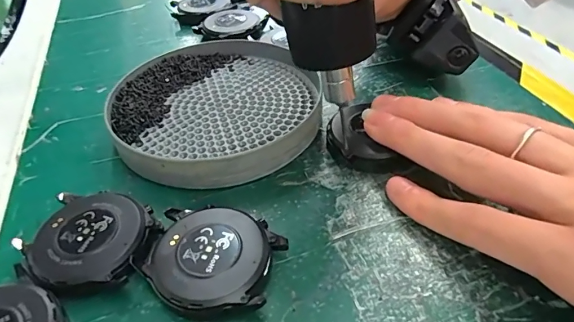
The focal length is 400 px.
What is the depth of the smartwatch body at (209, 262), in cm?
15.2
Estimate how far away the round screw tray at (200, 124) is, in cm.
21.9
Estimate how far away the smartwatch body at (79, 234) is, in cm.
16.0
